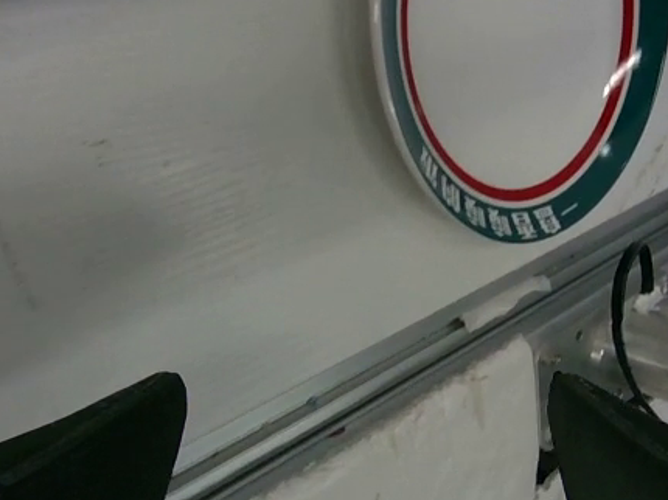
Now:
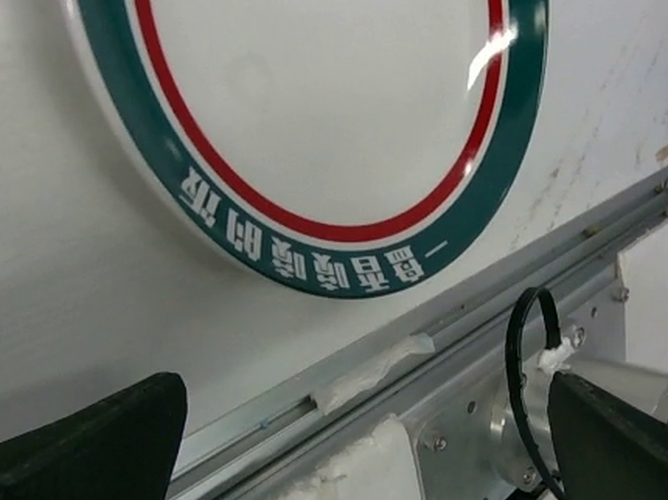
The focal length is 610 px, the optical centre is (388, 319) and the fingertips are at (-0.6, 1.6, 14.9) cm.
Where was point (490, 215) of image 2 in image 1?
[610, 184]
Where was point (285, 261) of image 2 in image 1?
[472, 213]
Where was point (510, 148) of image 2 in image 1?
[627, 136]
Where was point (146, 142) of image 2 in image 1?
[406, 130]
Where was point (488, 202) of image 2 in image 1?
[609, 175]
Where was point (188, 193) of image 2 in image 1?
[423, 164]
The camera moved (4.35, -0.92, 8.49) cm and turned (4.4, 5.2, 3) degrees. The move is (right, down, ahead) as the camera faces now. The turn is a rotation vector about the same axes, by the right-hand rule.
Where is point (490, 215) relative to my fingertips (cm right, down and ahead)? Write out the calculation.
In image 1: (610, 184)
Lens distortion: small
Corrected for the turn = (610, 184) rotated by (-4.4, -5.2, -3) degrees = (541, 226)
Parallax in x = 541 − 490 = 51 px
Pixels from centre = 541 − 388 = 153 px
Depth = (focal length × move right − pixels from centre × move ahead) ÷ parallax = (610 × 4.35 − 153 × 8.49) ÷ 51 = (2653.5 − 1298.97) ÷ 51 = 1354.53 ÷ 51 = 26.6 cm
Right of the camera = (x − centre x) × depth ÷ focal length = (490 − 388) × 26.6 ÷ 610 = 4.4 cm
Down from the camera = (y − centre y) × depth ÷ focal length = (215 − 319) × 26.6 ÷ 610 = -4.5 cm
Offset = (right, down, depth) − fingertips = (4.4, -4.5, 26.6) − (-0.6, 1.6, 14.9) = (5.0, -6.1, 11.7) cm
Would the fingertips close on that exact spot? no
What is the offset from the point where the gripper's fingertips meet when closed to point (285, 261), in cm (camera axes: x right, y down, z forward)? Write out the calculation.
In image 1: (472, 213)
Lens distortion: small
Corrected for the turn = (472, 213) rotated by (-4.4, -5.2, -3) degrees = (411, 259)
Parallax in x = 411 − 285 = 126 px
Pixels from centre = 411 − 388 = 23 px
Depth = (focal length × move right − pixels from centre × move ahead) ÷ parallax = (610 × 4.35 − 23 × 8.49) ÷ 126 = (2653.5 − 195.27) ÷ 126 = 2458.23 ÷ 126 = 19.5 cm
Right of the camera = (x − centre x) × depth ÷ focal length = (285 − 388) × 19.5 ÷ 610 = -3.3 cm
Down from the camera = (y − centre y) × depth ÷ focal length = (261 − 319) × 19.5 ÷ 610 = -1.9 cm
Offset = (right, down, depth) − fingertips = (-3.3, -1.9, 19.5) − (-0.6, 1.6, 14.9) = (-2.7, -3.5, 4.6) cm
Would the fingertips close on that exact spot? no
